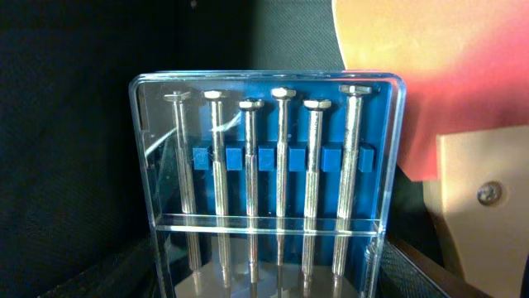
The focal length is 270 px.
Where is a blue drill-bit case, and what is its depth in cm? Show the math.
Position in the image: (245, 85)
Edges: (144, 184), (392, 184)
Span in pixels = 392 − 144 = 248 px
True span ≈ 7.4 cm
Distance = focal length × true span ÷ span in pixels = 270 × 7.4 ÷ 248 = 8.1 cm
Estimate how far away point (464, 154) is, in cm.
8.7
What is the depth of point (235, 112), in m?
0.075
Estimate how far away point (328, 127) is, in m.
0.076
